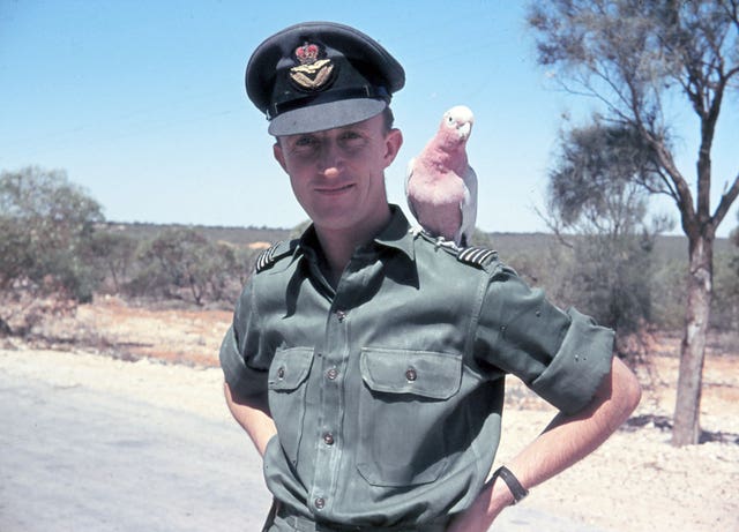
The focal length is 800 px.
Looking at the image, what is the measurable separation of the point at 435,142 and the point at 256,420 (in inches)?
38.3

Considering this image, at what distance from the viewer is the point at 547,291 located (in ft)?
41.6

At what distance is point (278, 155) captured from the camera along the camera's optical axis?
5.99 ft

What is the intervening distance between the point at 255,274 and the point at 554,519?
4.33m

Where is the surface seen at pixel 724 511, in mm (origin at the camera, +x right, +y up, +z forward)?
(2705, -1874, 6086)

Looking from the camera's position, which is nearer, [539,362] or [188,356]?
[539,362]

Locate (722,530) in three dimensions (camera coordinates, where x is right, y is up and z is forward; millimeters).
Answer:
(2512, -1883, 5688)

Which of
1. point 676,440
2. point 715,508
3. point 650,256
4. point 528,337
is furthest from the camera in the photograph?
point 650,256

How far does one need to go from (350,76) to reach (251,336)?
67cm

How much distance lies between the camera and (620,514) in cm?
589

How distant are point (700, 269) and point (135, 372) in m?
7.32

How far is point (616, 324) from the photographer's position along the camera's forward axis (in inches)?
487

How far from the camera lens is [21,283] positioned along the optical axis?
15227mm

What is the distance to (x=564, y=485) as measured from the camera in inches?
258

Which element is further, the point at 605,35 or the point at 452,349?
the point at 605,35

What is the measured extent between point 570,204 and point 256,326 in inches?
363

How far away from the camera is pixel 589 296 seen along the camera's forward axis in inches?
475

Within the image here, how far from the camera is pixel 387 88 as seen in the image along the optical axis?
1.81 m

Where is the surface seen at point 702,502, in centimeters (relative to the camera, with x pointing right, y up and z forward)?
(264, -188, 633)

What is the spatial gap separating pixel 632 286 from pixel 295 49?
11111 mm

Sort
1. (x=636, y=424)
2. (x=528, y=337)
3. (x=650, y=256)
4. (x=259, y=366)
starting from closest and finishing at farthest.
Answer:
(x=528, y=337) → (x=259, y=366) → (x=636, y=424) → (x=650, y=256)

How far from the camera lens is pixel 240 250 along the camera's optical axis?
33750 mm

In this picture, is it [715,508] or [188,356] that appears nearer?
[715,508]
